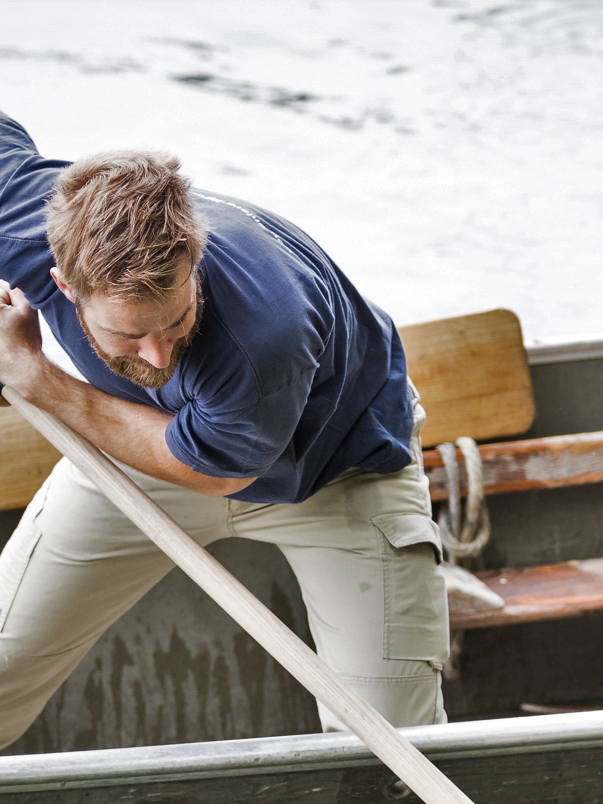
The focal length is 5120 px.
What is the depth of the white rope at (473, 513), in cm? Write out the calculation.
Edges: (457, 438), (473, 558)
Real span ≈ 17.7 cm
Span in the image = sqrt((473 - 457)^2 + (558 - 438)^2) = 121 px
Depth = focal length * real span / span in the image = 5120 * 17.7 / 121 = 749.0 cm
